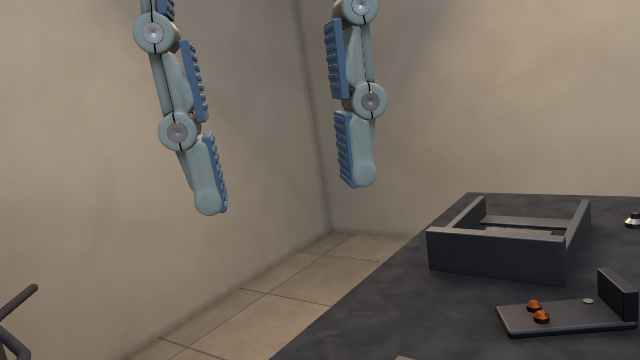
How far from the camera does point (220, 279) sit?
7.902ft

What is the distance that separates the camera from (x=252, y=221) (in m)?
2.587

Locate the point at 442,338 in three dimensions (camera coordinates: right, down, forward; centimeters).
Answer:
(13.6, 17.5, 53.5)

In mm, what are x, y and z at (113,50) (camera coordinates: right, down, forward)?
(-827, -519, 1937)

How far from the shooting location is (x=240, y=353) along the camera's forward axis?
1.897 metres

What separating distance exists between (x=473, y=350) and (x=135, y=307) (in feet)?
5.981

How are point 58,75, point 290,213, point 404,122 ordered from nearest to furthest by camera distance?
1. point 58,75
2. point 404,122
3. point 290,213

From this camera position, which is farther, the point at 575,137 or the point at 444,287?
the point at 575,137

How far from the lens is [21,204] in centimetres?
167.0

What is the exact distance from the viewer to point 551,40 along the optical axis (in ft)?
7.007

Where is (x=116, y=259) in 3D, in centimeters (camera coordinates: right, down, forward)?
(-82.4, 32.2, 195.7)

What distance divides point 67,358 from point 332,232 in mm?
1709

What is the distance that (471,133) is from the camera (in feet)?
8.046

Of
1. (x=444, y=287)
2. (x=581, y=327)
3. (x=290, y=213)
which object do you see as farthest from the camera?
(x=290, y=213)

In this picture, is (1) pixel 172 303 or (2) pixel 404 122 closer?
(1) pixel 172 303

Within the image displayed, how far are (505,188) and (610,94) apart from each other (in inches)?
24.71

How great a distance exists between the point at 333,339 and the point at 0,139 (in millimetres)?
1543

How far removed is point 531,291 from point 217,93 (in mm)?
2014

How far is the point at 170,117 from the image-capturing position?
0.198 metres

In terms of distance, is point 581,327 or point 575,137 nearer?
point 581,327

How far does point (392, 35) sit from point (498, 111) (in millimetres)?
681

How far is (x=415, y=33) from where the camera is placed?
2.482 m

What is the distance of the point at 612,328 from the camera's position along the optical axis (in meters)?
0.498
